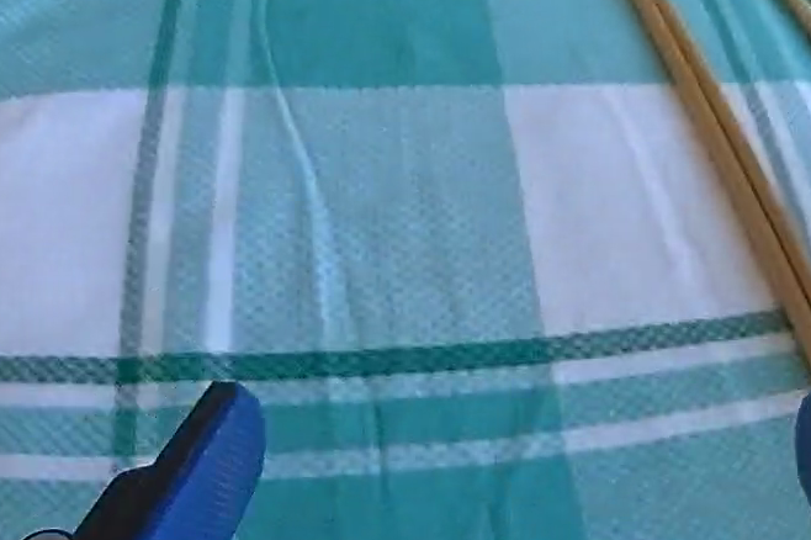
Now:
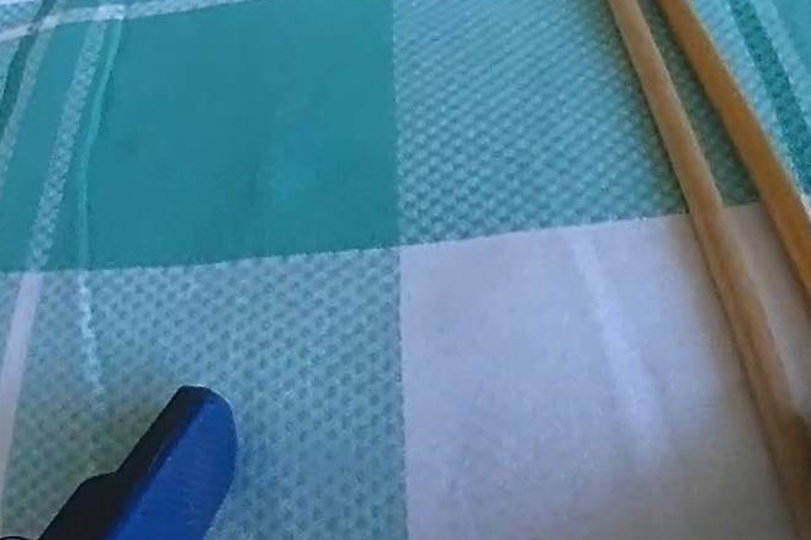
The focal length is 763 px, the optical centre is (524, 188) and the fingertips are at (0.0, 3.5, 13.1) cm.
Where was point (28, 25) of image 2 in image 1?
out of view
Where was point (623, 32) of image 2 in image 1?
out of view
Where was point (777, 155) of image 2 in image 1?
[720, 61]
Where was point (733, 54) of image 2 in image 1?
[691, 2]
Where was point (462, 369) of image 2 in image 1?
[552, 159]
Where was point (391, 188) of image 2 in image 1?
[494, 53]
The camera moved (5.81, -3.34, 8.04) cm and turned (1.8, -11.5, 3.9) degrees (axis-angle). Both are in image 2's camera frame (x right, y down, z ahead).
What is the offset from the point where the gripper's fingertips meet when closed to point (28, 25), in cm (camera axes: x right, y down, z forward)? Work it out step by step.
Match in image 1: out of view, so can't triangulate
Depth by eye ≈ 16.8 cm
Right of the camera ≈ -13.1 cm
Down from the camera ≈ -4.3 cm
Offset = (right, down, depth) - fingertips = (-13.1, -4.3, 16.8) - (0.0, 3.5, 13.1) = (-13.1, -7.8, 3.7) cm
If I closed now, would that point be between the fingertips? no
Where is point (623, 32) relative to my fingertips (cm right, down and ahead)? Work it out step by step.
Match in image 1: out of view, so can't triangulate
Depth by eye ≈ 16.1 cm
Right of the camera = (x - centre x) × depth / focal length = (623 - 524) × 16.1 / 763 = 2.1 cm
Down from the camera = (y - centre y) × depth / focal length = (32 - 188) × 16.1 / 763 = -3.3 cm
Offset = (right, down, depth) - fingertips = (2.1, -3.3, 16.1) - (0.0, 3.5, 13.1) = (2.1, -6.8, 3.0) cm
If I closed now, would that point be between the fingertips? no
